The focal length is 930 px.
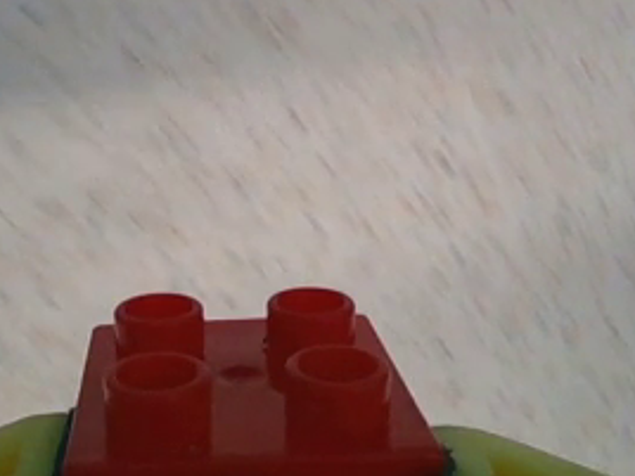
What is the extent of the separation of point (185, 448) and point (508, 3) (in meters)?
0.230

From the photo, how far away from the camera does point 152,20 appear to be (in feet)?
0.804

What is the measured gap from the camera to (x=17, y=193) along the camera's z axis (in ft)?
0.755

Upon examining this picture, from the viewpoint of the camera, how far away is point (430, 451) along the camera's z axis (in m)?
0.081

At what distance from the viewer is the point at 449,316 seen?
0.864 feet

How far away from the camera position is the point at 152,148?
0.242 meters

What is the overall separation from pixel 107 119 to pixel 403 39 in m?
0.090

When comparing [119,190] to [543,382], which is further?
[543,382]

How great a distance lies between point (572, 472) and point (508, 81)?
0.208m

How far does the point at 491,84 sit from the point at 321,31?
5.4 cm

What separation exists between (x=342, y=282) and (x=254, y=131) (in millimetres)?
48

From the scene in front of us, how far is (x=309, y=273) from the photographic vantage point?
252mm

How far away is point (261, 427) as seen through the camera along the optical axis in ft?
0.273

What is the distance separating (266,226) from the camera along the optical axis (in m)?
0.250

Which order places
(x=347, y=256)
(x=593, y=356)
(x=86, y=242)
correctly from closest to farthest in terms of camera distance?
(x=86, y=242), (x=347, y=256), (x=593, y=356)

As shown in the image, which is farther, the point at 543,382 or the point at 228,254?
the point at 543,382

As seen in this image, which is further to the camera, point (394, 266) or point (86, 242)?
point (394, 266)

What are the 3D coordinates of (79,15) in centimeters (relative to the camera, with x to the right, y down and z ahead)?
(-6.4, -5.9, 23.9)

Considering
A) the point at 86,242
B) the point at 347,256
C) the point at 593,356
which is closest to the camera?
the point at 86,242

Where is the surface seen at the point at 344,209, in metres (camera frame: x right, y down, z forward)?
(0.007, -0.008, 0.257)

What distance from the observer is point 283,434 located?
0.269 ft

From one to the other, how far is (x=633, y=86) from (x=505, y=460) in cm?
23.2

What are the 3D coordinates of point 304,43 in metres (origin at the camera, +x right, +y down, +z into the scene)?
(-0.004, -0.055, 0.258)
